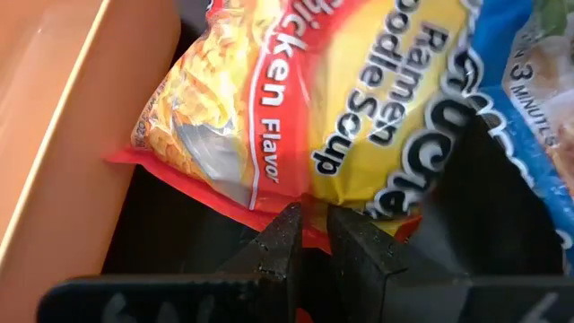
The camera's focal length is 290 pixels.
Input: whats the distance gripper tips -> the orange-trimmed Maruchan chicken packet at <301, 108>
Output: 4.5 cm.
